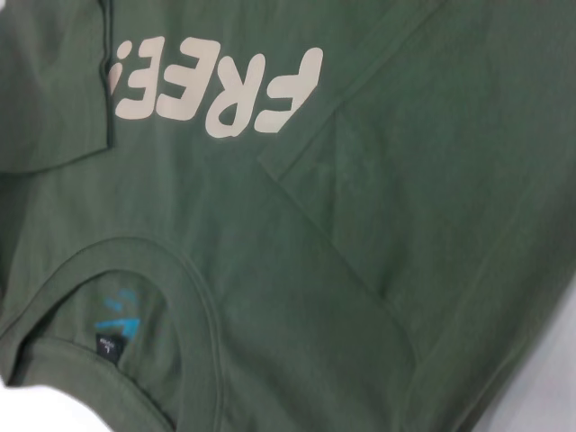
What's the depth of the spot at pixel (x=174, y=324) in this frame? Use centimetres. 28.9 centimetres.
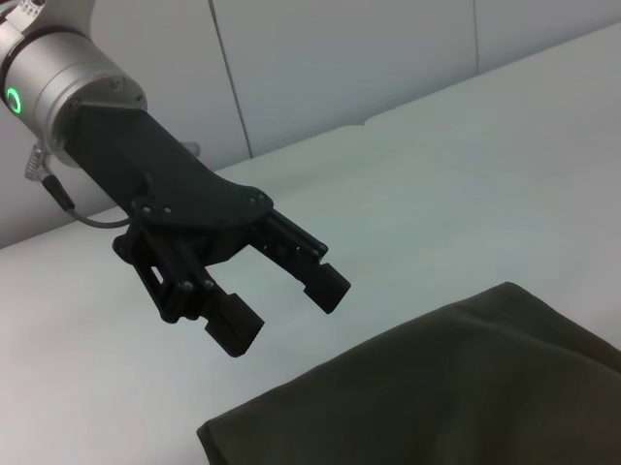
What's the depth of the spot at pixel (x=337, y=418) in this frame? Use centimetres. 36.1 centimetres.
